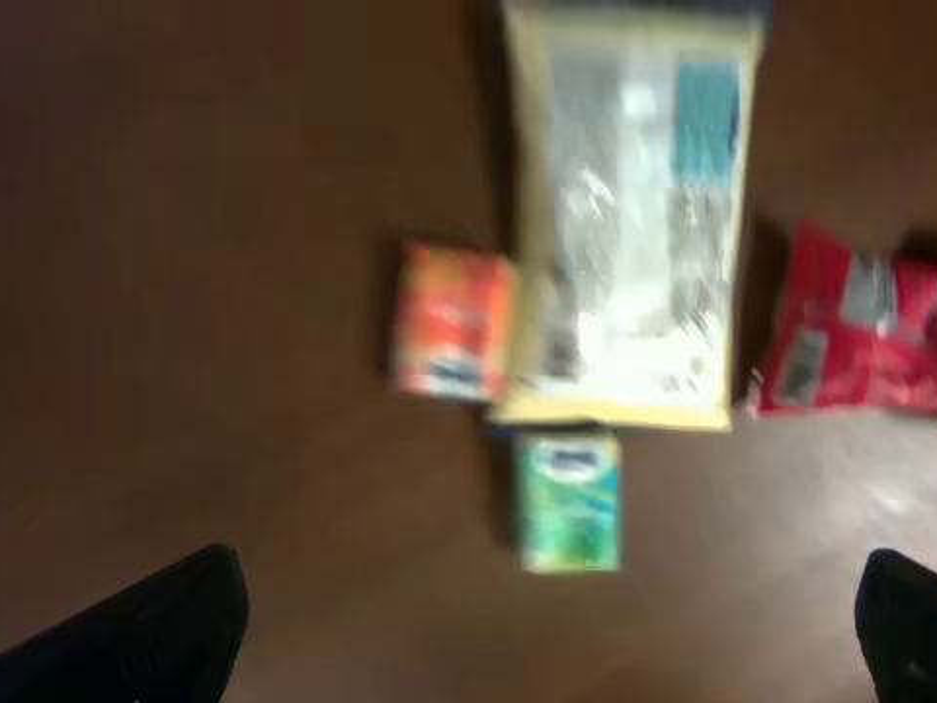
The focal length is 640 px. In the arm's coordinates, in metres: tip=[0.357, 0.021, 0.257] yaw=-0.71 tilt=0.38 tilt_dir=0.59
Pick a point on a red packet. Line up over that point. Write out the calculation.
Red packet: at (451, 329)
Going straight down, the gripper lands at: (502, 387)
Error right in the image ≈ -0.026 m
Error up in the image ≈ 0.032 m
Image right, in the arm's axes = (cos(yaw), sin(yaw)) = (cos(-0.71), sin(-0.71)) = (0.758, -0.652)
Image up, in the arm's axes = (-sin(yaw), cos(yaw)) = (0.652, 0.758)
Move = error right × image right + error up × image up = -0.026 × (0.758, -0.652) + 0.032 × (0.652, 0.758) = (0.001, 0.041) m
New position = tip + move = (0.357, 0.021) + (0.001, 0.041) = (0.358, 0.062) m
Length of the move = √(0.001² + 0.041²) = 0.041 m
Already lined up (within 0.02 m)? 0.041 ≥ 0.02, so no
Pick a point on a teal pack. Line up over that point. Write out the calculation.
Teal pack: at (569, 461)
Going straight down, the gripper lands at: (502, 387)
Error right in the image ≈ 0.037 m
Error up in the image ≈ -0.042 m
Image right, in the arm's axes = (cos(yaw), sin(yaw)) = (cos(-0.71), sin(-0.71)) = (0.758, -0.652)
Image up, in the arm's axes = (-sin(yaw), cos(yaw)) = (0.652, 0.758)
Move = error right × image right + error up × image up = 0.037 × (0.758, -0.652) + (-0.042) × (0.652, 0.758) = (0.001, -0.056) m
New position = tip + move = (0.357, 0.021) + (0.001, -0.056) = (0.358, -0.035) m
Length of the move = √(0.001² + (-0.056)²) = 0.056 m
Already lined up (within 0.02 m)? 0.056 ≥ 0.02, so no
